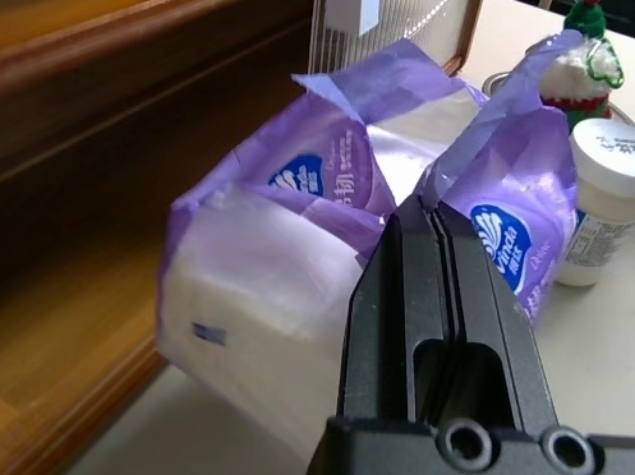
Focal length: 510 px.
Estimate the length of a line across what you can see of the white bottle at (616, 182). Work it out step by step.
Physical size ~ 8.8 cm
Edge pixels: (610, 260), (622, 123)
Size in the image = sqrt((622 - 610)**2 + (260 - 123)**2) = 138 px
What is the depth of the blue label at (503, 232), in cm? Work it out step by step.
Physical size ~ 2.0 cm
Edge pixels: (489, 204), (524, 275)
Size in the image = sqrt((524 - 489)**2 + (275 - 204)**2) = 79 px
Distance from the camera = focal length * physical size / size in the image = 510 * 2.0 / 79 = 12.9 cm
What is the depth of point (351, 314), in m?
0.071
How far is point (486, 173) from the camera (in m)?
0.133
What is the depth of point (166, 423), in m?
0.230
